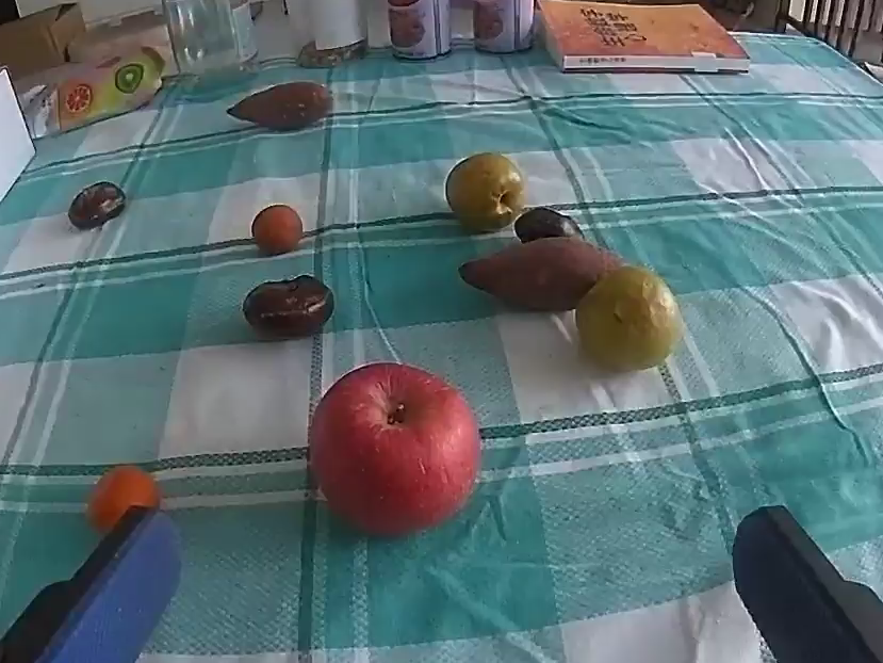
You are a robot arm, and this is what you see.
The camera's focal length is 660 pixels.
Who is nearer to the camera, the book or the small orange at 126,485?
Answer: small orange
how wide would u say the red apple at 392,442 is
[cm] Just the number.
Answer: 6.5
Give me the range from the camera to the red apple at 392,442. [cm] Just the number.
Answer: 23.4
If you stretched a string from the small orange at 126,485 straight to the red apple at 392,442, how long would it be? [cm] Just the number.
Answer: 12.5
